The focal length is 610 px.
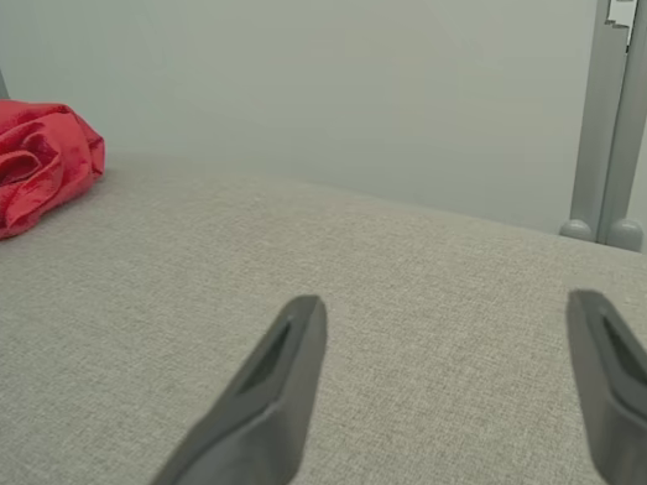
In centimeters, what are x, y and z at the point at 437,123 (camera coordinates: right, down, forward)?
(13.8, -14.4, 73.0)

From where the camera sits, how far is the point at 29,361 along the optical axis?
33.1 centimetres

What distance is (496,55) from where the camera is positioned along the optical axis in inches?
25.99

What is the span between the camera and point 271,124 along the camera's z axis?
854mm

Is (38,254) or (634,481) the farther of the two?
(38,254)

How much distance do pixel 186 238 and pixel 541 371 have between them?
0.257m

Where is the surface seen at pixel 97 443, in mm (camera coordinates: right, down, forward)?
(-96, 87, 277)

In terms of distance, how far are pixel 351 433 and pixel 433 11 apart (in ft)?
1.799

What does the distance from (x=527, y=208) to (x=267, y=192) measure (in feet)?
1.184

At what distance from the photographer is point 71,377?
12.44 inches

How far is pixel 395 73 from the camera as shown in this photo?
730 millimetres

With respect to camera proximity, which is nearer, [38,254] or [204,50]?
[38,254]

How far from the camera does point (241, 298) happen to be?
35.9 centimetres

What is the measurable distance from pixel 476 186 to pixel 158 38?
478 millimetres

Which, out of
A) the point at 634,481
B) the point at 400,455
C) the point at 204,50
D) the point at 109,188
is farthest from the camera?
the point at 204,50

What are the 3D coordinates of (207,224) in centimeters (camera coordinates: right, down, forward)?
(-8.1, -1.2, 45.5)

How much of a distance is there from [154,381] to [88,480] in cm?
5.6

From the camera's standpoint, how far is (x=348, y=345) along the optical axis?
0.310 meters

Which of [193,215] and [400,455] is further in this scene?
[193,215]

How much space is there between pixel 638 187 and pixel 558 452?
1.694 ft

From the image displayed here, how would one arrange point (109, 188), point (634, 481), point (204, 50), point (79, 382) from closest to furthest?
point (634, 481) < point (79, 382) < point (109, 188) < point (204, 50)

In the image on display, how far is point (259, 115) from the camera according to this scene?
0.857 metres

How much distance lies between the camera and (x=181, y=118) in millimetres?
926
